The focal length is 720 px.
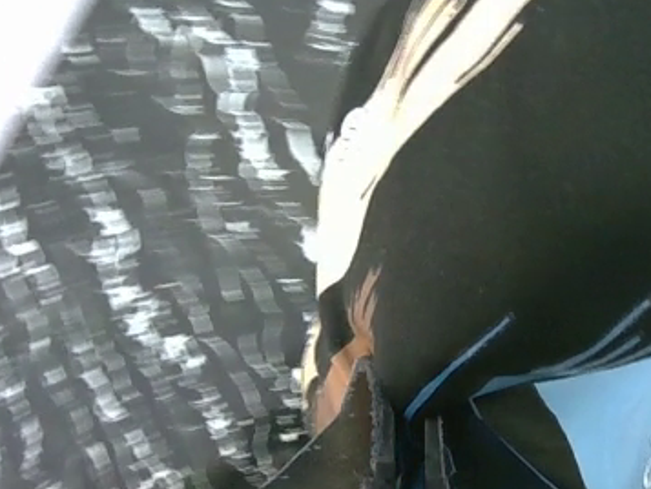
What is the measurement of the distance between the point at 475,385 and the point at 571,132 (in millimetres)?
48

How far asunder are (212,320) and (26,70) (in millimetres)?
337

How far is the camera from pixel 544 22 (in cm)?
13.2

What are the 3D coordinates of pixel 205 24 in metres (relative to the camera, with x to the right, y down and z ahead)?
(-0.095, -0.176, 0.597)

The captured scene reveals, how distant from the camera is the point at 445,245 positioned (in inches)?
4.94

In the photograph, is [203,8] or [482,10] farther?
[203,8]

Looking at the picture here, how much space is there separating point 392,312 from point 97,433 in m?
0.683

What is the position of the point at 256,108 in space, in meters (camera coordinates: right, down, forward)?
(-0.052, -0.104, 0.567)

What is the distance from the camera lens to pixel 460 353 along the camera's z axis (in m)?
0.116

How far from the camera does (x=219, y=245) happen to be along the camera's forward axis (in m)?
0.605

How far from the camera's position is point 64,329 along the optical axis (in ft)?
2.514

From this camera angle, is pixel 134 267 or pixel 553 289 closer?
pixel 553 289

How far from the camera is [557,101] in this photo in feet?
0.413

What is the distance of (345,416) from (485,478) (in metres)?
0.030

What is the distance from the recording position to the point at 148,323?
675mm

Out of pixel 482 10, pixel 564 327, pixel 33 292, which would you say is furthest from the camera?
pixel 33 292

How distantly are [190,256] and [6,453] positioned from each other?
1.374ft

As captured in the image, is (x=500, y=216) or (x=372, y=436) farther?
(x=500, y=216)

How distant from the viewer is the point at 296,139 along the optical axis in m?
0.542

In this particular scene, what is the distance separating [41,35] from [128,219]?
202mm

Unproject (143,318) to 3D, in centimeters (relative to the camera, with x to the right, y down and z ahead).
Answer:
(-16.5, 6.9, 67.8)

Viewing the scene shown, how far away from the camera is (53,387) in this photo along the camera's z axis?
789 millimetres

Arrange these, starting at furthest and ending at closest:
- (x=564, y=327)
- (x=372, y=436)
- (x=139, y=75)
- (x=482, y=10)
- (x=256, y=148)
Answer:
(x=139, y=75), (x=256, y=148), (x=482, y=10), (x=564, y=327), (x=372, y=436)
